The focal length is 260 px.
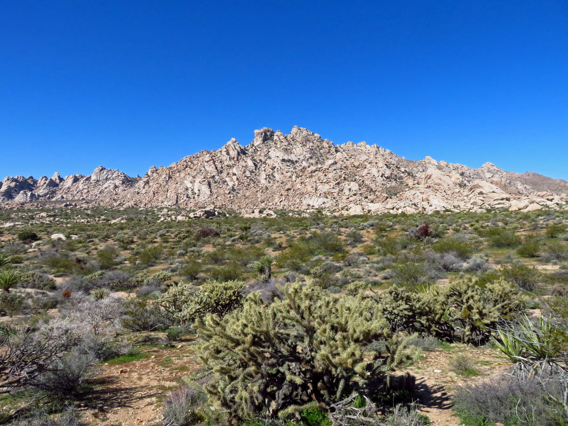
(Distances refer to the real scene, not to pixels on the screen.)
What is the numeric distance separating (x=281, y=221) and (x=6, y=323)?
85.6 feet

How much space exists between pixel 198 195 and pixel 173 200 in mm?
6620

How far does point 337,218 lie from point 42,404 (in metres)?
32.0

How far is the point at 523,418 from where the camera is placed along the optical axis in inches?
113

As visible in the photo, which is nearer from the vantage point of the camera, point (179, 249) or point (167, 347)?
point (167, 347)

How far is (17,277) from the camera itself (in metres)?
10.8

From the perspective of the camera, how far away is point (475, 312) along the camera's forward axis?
5.36 metres

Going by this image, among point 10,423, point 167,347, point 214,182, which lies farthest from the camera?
point 214,182

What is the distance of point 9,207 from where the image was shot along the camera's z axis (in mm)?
61344

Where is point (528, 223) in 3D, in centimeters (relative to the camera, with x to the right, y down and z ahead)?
(1959, 81, 2066)

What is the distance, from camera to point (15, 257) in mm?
17234

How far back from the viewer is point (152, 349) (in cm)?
598

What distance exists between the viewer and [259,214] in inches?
1677

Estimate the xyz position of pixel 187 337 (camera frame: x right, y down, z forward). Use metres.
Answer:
(-2.53, 3.28, 6.78)

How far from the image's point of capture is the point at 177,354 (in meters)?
5.69

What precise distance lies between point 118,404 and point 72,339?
1.73 meters

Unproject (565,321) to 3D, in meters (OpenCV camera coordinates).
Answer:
(3.79, 1.46, 3.47)

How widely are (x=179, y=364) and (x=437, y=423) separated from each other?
4449 mm

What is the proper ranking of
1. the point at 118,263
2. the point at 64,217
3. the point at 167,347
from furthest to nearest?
1. the point at 64,217
2. the point at 118,263
3. the point at 167,347

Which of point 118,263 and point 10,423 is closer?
point 10,423

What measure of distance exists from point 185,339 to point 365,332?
5.40 metres

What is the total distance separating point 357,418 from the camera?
2.79 m

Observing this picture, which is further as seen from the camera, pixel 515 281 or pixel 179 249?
pixel 179 249
